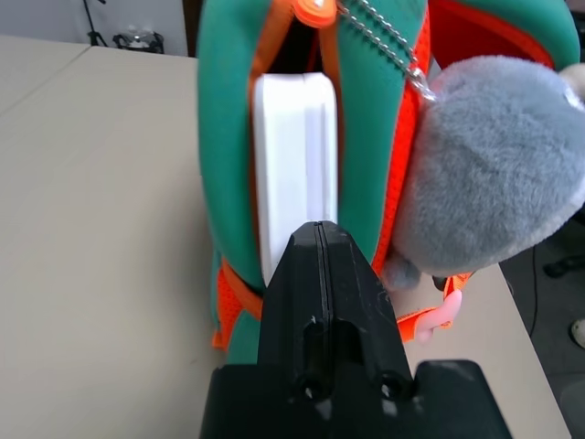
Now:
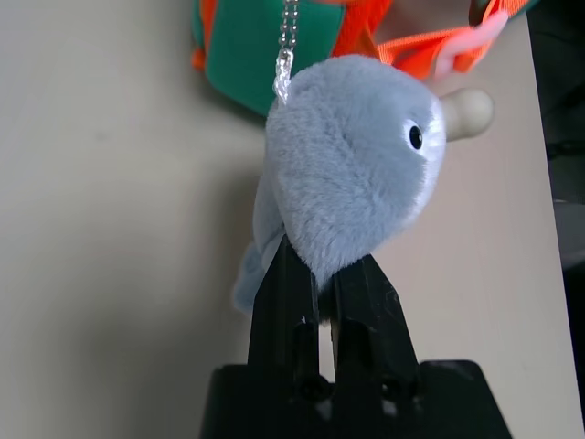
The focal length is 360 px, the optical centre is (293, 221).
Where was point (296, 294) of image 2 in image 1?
on the gripper
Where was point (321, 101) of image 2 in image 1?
moved
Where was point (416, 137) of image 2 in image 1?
moved
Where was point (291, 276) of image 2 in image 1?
on the gripper
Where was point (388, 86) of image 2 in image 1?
moved
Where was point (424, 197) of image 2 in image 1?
moved
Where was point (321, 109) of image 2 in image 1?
moved
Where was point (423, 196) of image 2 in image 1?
moved
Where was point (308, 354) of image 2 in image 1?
on the gripper
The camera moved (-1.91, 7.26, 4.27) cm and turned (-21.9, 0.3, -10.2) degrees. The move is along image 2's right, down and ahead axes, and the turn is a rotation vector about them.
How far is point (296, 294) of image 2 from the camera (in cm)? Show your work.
Same point in image 1: it moves with the camera, so can't triangulate
Depth by eye ≈ 8.3 cm
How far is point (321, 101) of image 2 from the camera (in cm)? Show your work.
Same point in image 1: it moved, so can't triangulate
Depth by eye ≈ 9.6 cm
